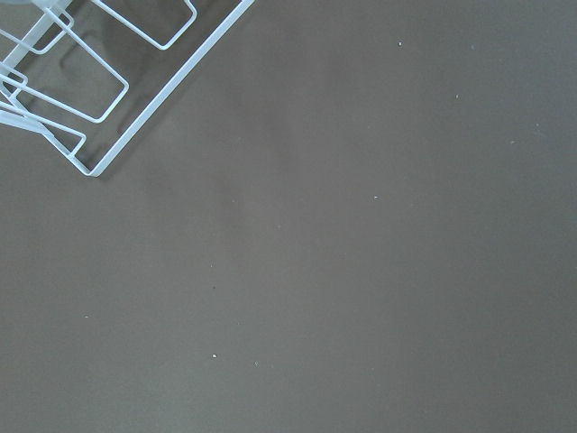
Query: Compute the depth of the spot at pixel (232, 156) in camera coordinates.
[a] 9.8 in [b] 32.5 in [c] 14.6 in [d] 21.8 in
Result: [c] 14.6 in
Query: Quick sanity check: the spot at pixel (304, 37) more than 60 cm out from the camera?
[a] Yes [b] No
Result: [b] No
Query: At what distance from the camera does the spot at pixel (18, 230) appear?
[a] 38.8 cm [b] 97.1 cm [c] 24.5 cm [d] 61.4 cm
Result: [a] 38.8 cm
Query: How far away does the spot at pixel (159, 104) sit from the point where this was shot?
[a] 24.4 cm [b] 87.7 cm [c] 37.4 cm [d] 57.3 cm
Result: [c] 37.4 cm
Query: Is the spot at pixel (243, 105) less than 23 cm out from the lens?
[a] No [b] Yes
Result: [a] No
